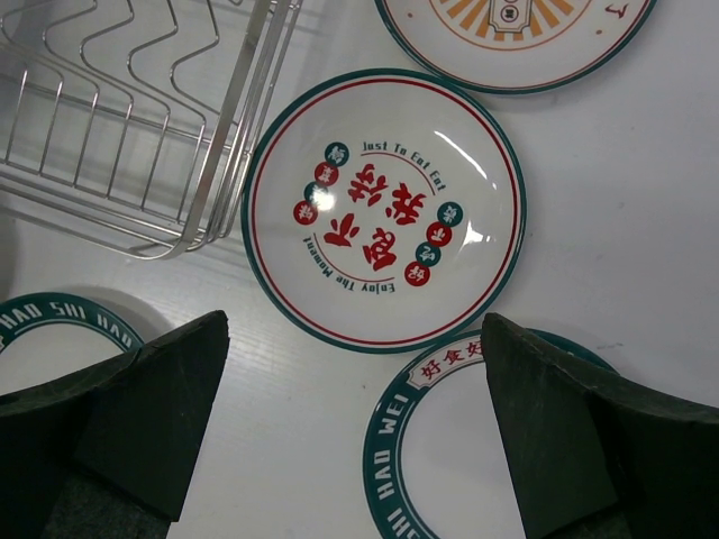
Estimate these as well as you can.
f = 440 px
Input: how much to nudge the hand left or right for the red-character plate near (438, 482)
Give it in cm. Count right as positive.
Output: 5.7
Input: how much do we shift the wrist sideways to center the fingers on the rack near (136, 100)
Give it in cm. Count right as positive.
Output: -18.3
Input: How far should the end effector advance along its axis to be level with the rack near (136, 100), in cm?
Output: 24.4
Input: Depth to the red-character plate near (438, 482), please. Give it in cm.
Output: 32.3
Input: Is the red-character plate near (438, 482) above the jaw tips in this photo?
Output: no
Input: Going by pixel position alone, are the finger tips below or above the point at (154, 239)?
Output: below
